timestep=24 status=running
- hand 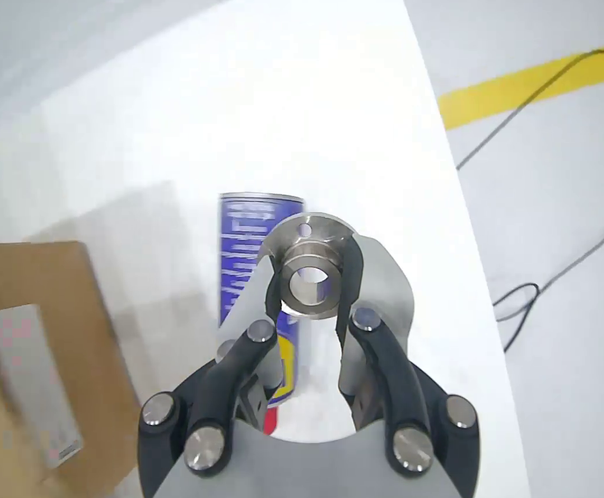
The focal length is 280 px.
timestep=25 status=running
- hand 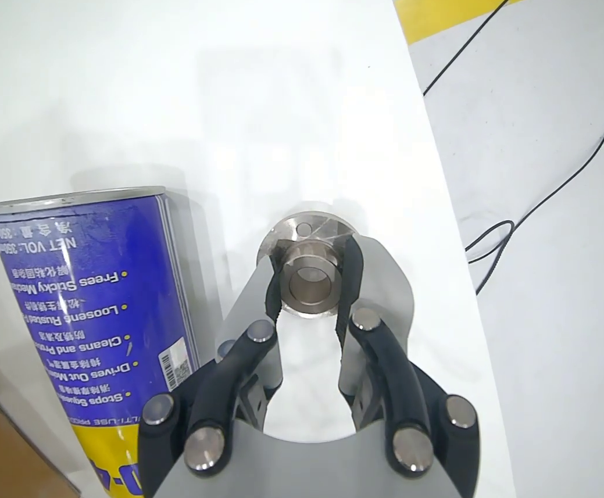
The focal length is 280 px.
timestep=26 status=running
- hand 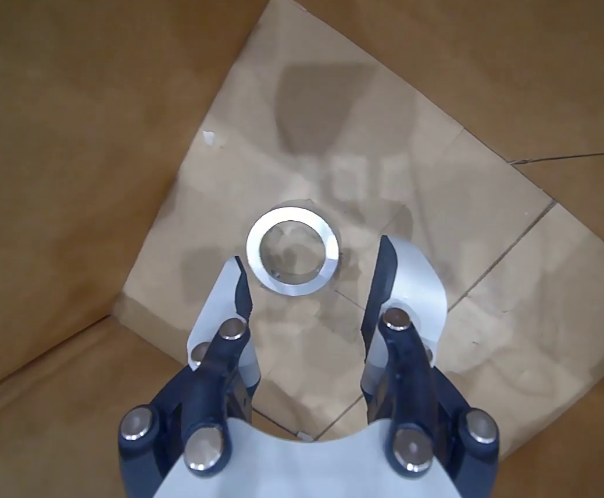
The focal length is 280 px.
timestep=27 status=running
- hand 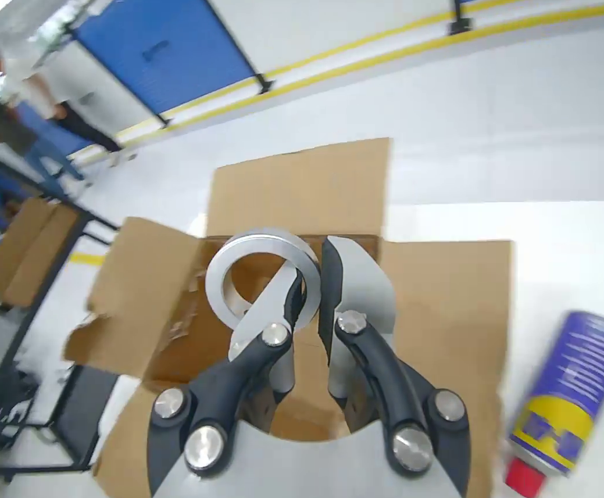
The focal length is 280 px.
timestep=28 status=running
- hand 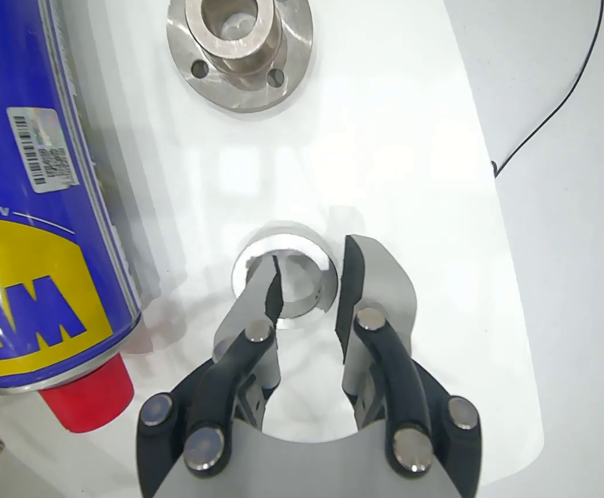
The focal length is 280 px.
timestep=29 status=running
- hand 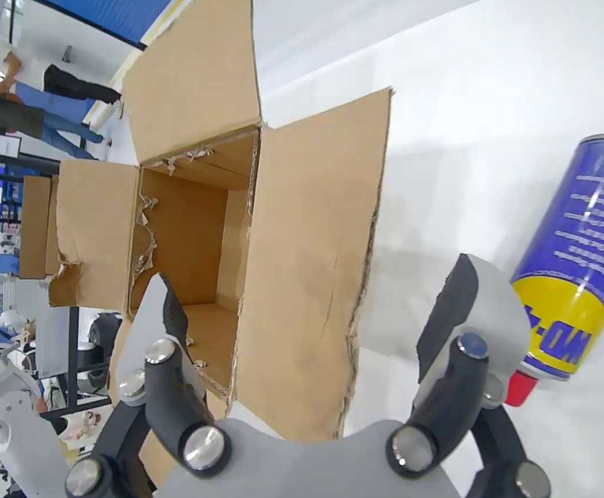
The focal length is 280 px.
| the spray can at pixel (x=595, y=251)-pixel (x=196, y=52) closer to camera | spray can at pixel (x=595, y=251) |
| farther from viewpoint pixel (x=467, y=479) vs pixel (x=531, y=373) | pixel (x=467, y=479) |
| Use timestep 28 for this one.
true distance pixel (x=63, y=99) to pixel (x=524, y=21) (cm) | 86 |
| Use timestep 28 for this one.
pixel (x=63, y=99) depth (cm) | 10 |
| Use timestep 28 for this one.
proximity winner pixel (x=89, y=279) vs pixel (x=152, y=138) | pixel (x=89, y=279) |
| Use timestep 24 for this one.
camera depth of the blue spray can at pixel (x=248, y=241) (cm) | 20 |
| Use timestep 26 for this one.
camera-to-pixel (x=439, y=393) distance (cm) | 8 |
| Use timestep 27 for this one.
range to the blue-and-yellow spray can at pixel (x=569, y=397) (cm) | 24 |
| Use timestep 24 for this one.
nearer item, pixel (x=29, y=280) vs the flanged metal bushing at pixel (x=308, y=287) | flanged metal bushing at pixel (x=308, y=287) |
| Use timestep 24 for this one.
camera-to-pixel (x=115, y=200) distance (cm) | 29 |
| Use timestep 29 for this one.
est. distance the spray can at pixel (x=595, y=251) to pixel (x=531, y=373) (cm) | 9 |
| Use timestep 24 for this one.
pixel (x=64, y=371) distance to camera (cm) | 25 |
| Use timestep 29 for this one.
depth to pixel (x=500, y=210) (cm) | 24 |
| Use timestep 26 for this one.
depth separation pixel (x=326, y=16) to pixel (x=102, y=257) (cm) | 3 |
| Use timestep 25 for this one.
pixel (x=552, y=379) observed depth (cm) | 76 |
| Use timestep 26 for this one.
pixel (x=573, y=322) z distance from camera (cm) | 15 |
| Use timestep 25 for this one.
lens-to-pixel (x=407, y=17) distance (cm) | 56 |
